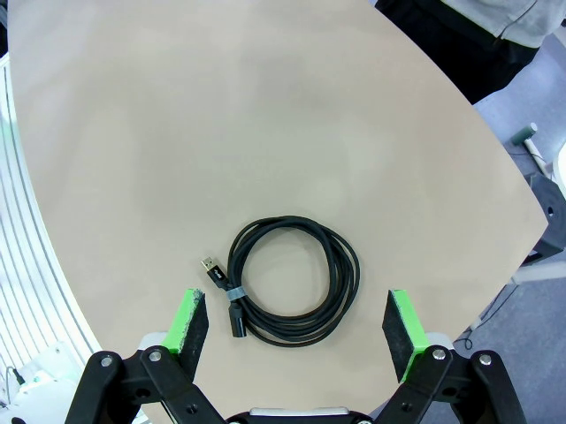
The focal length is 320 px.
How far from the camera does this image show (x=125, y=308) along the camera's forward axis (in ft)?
1.06

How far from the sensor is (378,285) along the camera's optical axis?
0.34 m

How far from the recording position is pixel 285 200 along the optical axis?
1.174 feet

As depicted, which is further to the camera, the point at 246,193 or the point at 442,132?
the point at 442,132

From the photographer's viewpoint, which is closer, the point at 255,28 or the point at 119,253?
the point at 119,253

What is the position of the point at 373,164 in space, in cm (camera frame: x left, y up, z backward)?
(-10.9, 6.6, -37.2)

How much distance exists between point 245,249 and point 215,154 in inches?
4.81

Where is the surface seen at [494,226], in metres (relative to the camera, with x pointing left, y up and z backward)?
(-0.282, -0.010, -0.363)

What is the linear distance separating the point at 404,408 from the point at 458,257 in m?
0.34

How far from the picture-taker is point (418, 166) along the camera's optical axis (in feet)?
1.23

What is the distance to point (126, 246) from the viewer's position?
0.34m

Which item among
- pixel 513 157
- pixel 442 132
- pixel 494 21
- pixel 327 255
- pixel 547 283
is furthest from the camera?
pixel 513 157

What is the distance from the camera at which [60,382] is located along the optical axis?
398 millimetres

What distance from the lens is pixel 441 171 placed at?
0.38m

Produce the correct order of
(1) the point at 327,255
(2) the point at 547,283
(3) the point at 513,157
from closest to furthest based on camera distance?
(1) the point at 327,255, (2) the point at 547,283, (3) the point at 513,157

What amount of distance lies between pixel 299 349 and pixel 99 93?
16.98 inches

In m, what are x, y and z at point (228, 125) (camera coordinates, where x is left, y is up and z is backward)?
(0.067, 0.114, -0.375)

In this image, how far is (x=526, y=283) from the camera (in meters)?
1.21

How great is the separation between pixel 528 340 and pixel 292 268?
1.53 metres

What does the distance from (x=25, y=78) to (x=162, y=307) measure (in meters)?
0.48

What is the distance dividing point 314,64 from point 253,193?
20.4 cm

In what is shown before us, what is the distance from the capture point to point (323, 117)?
383 mm

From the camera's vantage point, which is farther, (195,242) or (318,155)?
(318,155)
